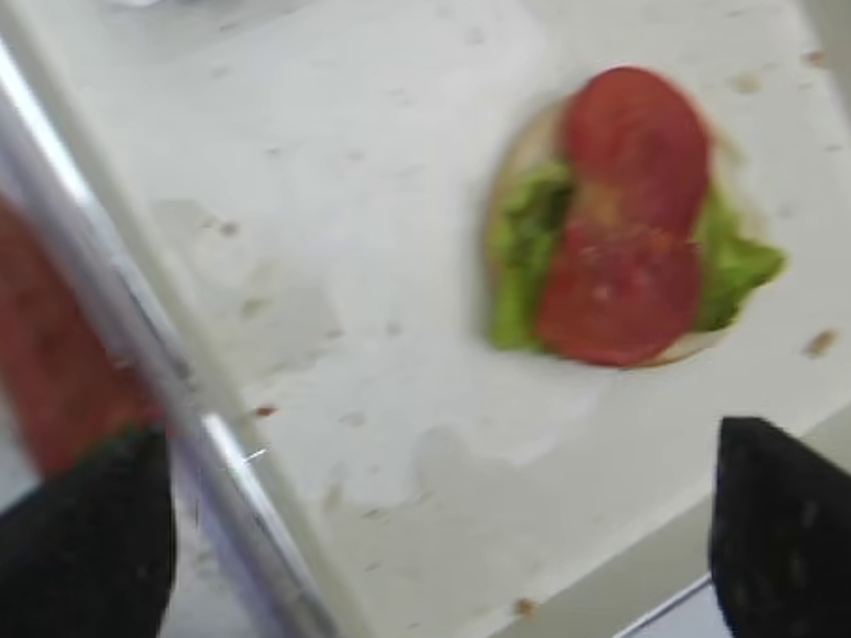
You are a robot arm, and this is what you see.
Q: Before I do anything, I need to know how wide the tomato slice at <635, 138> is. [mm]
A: 47 mm
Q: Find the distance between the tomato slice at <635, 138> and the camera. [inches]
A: 10.6 in
